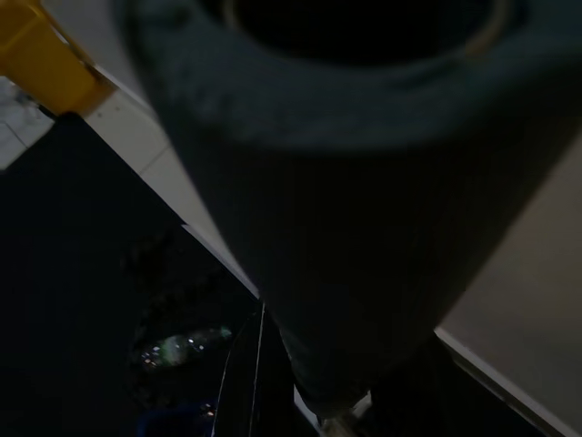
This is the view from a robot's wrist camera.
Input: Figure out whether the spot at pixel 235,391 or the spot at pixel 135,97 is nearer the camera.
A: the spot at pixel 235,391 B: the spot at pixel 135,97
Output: A
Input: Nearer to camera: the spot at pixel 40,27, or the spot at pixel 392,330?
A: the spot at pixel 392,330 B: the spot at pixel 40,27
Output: A
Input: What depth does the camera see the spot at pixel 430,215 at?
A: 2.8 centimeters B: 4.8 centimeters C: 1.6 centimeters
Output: B
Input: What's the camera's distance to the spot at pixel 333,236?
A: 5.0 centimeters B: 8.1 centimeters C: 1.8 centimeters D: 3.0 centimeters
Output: A
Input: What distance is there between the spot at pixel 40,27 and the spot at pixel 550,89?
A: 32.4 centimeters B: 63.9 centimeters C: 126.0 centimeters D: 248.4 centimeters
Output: C
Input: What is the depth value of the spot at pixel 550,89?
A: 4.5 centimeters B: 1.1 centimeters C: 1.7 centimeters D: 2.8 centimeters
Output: A
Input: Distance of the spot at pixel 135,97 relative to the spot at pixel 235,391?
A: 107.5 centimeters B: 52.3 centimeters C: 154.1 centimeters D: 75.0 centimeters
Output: A
